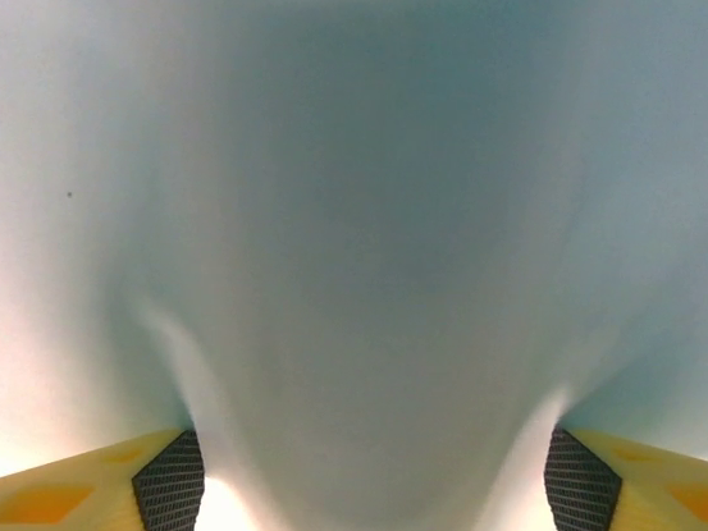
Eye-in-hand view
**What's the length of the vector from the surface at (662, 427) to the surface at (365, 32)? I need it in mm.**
85 millimeters

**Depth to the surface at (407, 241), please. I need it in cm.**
7.5 centimeters

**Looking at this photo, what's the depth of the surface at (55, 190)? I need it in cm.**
7.3 centimeters

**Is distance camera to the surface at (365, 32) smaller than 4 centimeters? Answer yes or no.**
no

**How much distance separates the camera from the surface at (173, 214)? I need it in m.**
0.074 meters

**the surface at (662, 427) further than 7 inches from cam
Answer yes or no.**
no

